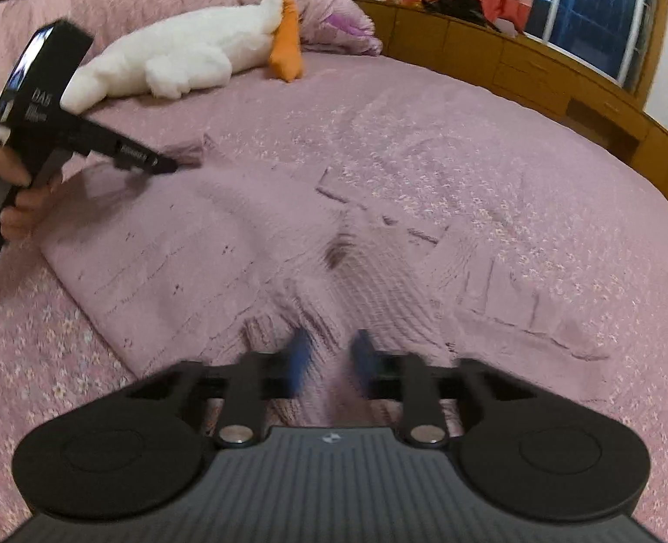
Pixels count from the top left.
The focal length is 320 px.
Prompt: Looking at this photo, would you say the pink knitted sweater at pixel <181, 250> is nearer to the camera than the point at <604, 315>?
Response: Yes

Prompt: What is the distance between the camera and the point at <608, 280>?
Response: Around 29.8 cm

Prompt: Give me the depth of the point at <462, 163>.
Response: Around 44.5 cm

Prompt: camera to the point at <522, 199> distance pls
Response: Around 40.0 cm

